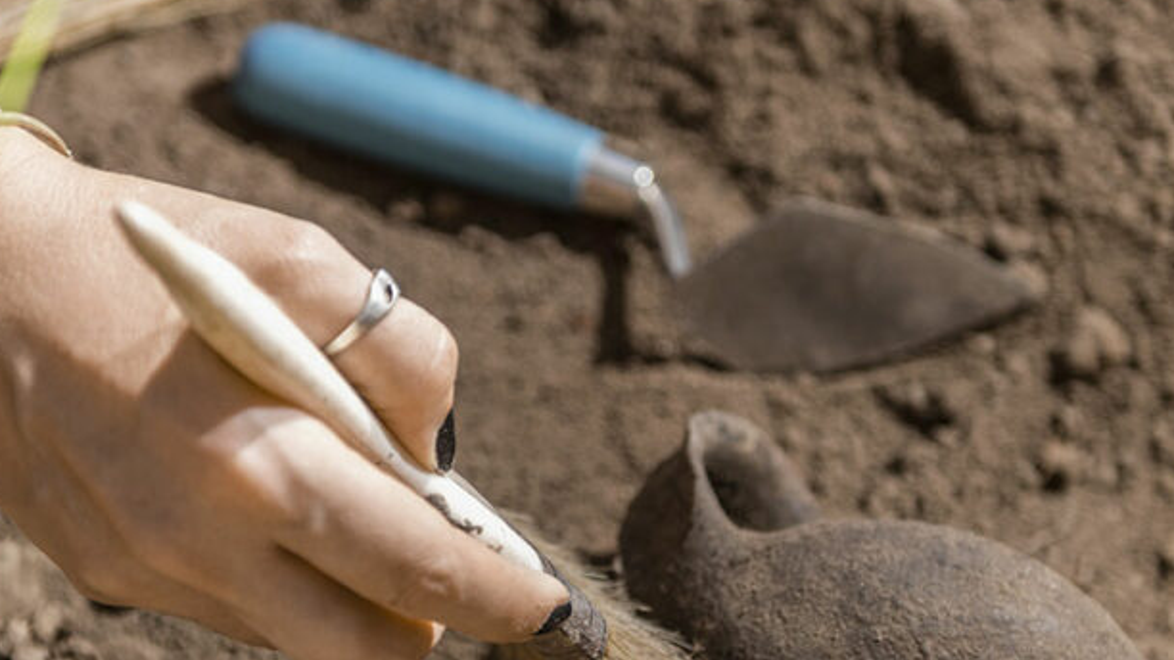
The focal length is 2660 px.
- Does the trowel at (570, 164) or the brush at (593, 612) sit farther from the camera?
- the trowel
